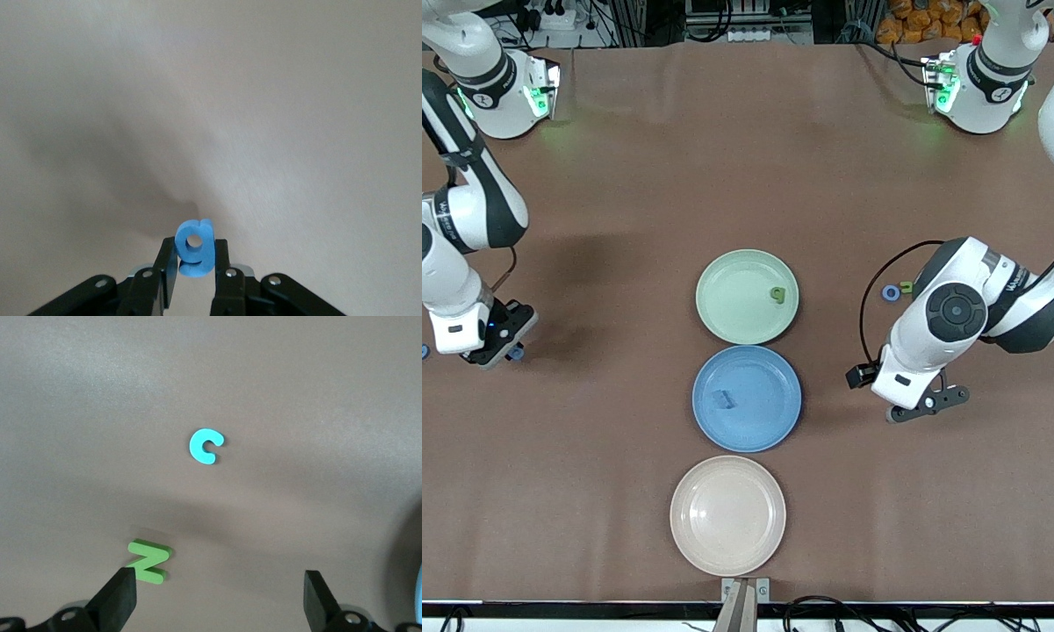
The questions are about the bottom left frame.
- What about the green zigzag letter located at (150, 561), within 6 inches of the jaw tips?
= Yes
